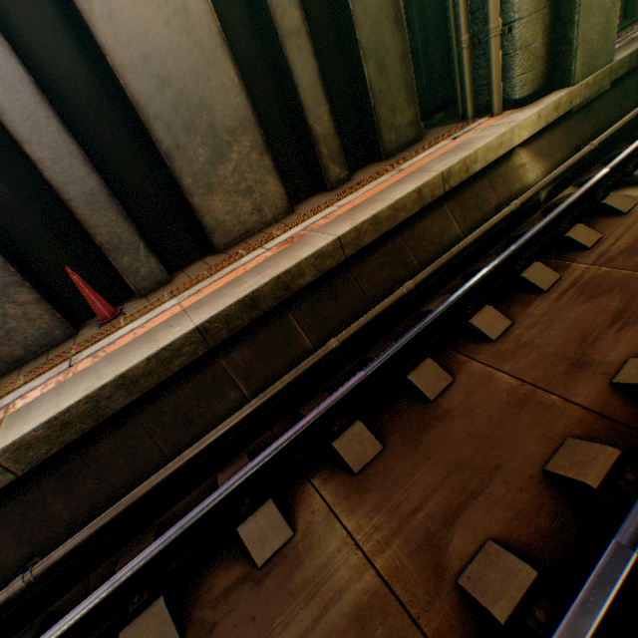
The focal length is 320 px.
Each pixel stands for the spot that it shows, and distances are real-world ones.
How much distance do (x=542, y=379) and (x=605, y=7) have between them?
293 inches

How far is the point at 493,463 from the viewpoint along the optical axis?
247 centimetres

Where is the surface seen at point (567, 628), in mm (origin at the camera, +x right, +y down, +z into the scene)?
(1144, 1423, 1467)

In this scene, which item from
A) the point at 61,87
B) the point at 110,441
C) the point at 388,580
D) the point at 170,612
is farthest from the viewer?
the point at 61,87

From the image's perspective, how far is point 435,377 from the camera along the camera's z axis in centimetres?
321

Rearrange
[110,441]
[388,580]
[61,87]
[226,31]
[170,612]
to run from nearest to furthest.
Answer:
[388,580] < [170,612] < [110,441] < [61,87] < [226,31]

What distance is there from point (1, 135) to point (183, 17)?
104 inches

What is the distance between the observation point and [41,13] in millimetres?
3637

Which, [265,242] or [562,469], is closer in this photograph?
[562,469]

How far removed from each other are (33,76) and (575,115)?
8754mm

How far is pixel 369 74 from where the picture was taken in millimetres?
5641

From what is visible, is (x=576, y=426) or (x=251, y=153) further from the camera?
(x=251, y=153)

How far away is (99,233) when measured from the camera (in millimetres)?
4238

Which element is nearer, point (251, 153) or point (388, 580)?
point (388, 580)

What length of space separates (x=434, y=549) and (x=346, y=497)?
0.74m

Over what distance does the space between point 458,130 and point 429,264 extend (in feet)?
11.3

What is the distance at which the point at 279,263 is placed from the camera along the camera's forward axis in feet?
13.0

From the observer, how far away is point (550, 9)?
5512 mm

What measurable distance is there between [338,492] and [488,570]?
45.8 inches

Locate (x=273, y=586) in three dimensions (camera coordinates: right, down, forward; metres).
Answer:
(-0.33, 1.95, 2.33)

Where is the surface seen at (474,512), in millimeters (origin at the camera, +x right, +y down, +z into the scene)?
(1099, 1375, 2262)

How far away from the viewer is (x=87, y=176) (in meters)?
4.00

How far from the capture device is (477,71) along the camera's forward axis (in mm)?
6281
